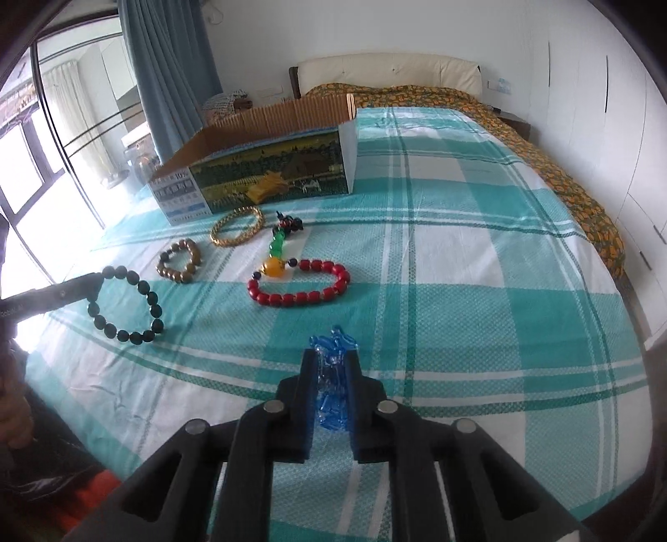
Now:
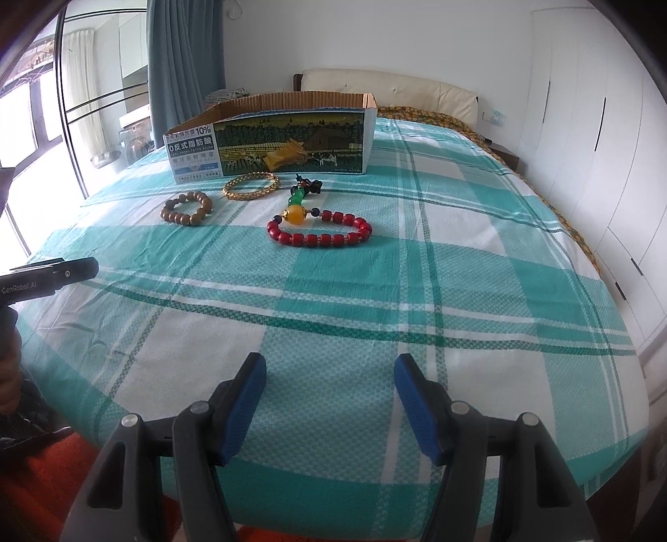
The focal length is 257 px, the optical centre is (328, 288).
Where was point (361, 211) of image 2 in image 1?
[343, 250]
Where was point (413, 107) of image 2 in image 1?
[415, 85]
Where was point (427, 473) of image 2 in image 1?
[376, 530]
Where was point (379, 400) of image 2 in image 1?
[339, 470]
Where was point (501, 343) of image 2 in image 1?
[476, 408]
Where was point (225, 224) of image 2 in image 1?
[212, 280]
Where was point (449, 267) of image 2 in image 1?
[431, 317]
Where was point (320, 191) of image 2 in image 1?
[303, 227]
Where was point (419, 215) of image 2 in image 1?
[406, 246]
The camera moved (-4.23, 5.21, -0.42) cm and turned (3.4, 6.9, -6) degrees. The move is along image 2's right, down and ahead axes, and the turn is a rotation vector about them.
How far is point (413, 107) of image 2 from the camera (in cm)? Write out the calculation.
Same point in image 1: (415, 85)
Lens distortion: too large to triangulate
Depth ≈ 179.1 cm
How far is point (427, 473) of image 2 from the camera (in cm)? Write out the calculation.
Same point in image 1: (376, 530)
Lens distortion: too large to triangulate
Depth ≈ 8.5 cm
